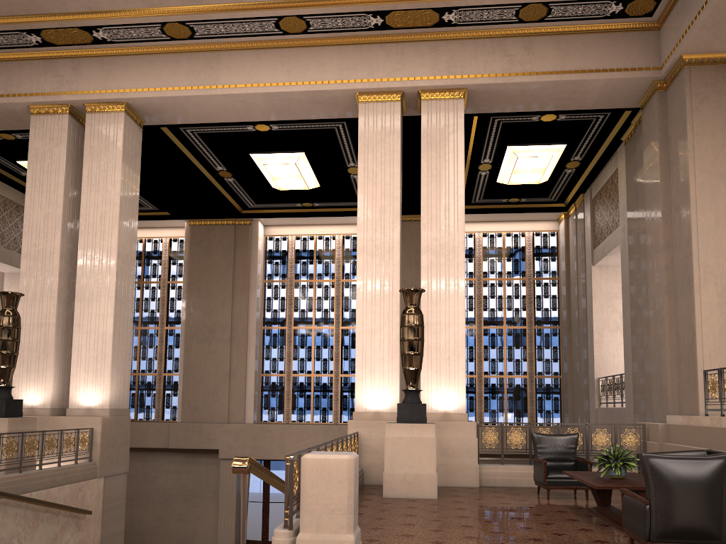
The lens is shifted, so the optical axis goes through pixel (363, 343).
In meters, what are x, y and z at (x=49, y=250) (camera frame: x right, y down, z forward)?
(-5.34, -1.59, 10.65)

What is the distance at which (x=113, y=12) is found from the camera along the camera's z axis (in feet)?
32.2

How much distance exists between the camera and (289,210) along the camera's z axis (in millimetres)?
17034

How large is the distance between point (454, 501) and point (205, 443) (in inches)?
402

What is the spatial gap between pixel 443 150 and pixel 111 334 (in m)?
6.25

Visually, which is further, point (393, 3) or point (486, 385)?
point (486, 385)

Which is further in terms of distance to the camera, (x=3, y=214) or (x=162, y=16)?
(x=3, y=214)

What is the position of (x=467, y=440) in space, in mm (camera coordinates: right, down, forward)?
(1563, 1445, 9338)

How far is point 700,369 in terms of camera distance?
871 centimetres

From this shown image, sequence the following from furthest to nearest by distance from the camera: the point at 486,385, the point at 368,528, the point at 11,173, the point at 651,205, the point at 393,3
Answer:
the point at 486,385 → the point at 11,173 → the point at 651,205 → the point at 393,3 → the point at 368,528

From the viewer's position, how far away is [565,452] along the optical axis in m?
8.49

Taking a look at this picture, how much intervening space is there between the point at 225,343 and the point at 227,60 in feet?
27.1

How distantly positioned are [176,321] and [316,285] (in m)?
4.18

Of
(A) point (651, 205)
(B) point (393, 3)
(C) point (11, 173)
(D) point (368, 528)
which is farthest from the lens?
(C) point (11, 173)

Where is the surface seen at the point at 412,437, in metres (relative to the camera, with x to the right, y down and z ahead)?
(0.64, 1.22, 8.13)

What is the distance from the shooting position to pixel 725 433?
735 centimetres

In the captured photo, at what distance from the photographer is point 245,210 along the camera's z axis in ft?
56.2

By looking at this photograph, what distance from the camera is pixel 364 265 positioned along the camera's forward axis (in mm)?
10069

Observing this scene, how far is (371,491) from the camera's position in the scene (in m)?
8.67

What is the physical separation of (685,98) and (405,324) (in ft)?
17.6

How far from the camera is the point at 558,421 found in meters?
16.6

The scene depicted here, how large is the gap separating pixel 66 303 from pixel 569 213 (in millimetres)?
12221

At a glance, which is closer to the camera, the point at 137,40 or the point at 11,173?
the point at 137,40
